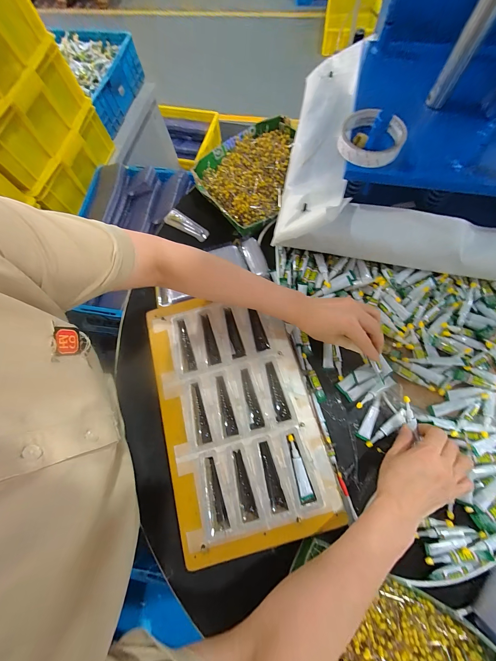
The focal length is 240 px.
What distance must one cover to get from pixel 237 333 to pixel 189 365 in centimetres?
9.8

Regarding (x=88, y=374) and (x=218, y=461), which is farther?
(x=218, y=461)

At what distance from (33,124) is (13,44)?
14.4cm

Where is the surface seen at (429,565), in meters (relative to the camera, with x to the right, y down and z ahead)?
(0.249, 0.323, 0.334)

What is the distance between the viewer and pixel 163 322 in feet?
1.413

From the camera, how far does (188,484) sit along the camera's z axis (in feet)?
1.154

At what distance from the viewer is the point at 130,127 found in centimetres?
108.3

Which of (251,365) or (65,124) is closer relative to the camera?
(251,365)

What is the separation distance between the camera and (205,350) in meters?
0.415

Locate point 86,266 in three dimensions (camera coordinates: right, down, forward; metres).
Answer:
(-0.158, -0.062, 0.238)

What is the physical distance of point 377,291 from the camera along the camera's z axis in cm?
43.5

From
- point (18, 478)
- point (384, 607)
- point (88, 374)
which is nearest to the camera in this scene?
point (18, 478)

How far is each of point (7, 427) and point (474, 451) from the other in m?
0.550

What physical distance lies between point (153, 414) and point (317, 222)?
415mm

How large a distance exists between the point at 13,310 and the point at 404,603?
54.9 centimetres

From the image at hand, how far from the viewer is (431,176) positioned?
0.351 m

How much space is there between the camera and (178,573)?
35.3cm

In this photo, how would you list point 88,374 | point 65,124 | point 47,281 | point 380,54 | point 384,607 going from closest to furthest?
1. point 47,281
2. point 88,374
3. point 384,607
4. point 380,54
5. point 65,124

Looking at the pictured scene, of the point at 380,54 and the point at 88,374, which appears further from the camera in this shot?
the point at 380,54

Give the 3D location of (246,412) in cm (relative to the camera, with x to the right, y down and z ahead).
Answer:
(-0.3, 12.7, 37.5)

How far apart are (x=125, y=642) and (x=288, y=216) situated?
540 mm

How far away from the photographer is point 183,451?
364mm

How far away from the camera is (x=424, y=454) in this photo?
0.976 feet
